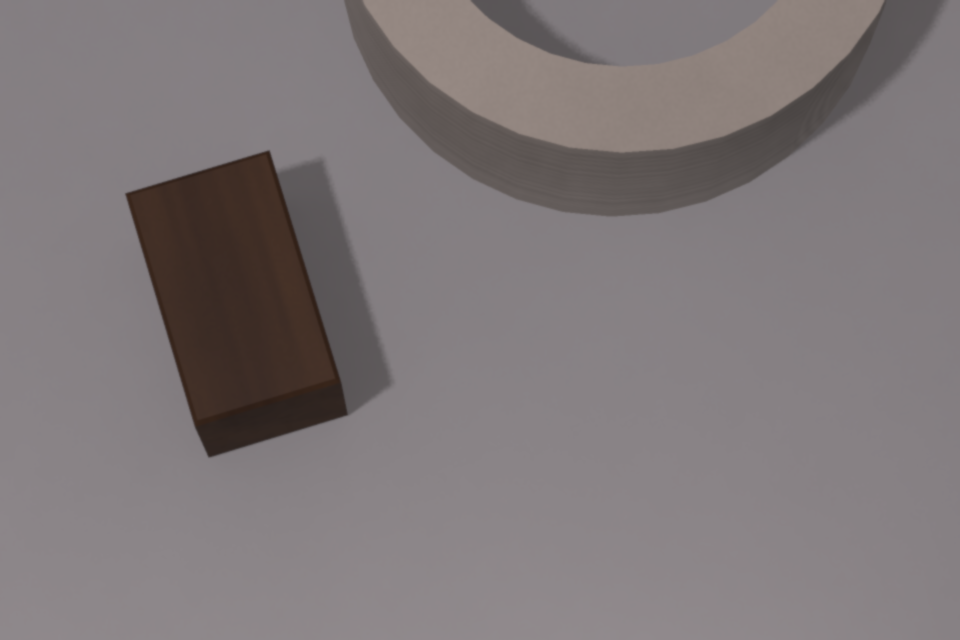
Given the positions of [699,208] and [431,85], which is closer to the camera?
[431,85]

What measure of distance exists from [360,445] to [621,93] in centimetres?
8.9

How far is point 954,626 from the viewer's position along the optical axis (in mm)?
636

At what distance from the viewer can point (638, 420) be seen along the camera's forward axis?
644mm

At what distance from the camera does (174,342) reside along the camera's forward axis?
2.009ft

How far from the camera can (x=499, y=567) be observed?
2.094ft

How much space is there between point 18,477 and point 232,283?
2.48 inches

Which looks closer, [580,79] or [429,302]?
[580,79]

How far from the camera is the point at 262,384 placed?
0.61m

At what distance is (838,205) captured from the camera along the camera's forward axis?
654 mm

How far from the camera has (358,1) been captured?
0.62 meters

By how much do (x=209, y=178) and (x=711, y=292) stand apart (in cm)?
10.2

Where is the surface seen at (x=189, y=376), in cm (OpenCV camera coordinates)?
(-5.3, 1.0, 61.1)

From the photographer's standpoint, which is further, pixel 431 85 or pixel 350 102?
pixel 350 102

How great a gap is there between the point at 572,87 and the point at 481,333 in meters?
0.06

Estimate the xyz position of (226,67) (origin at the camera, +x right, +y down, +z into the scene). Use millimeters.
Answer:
(-50, -50, 659)

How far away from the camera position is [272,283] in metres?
0.61
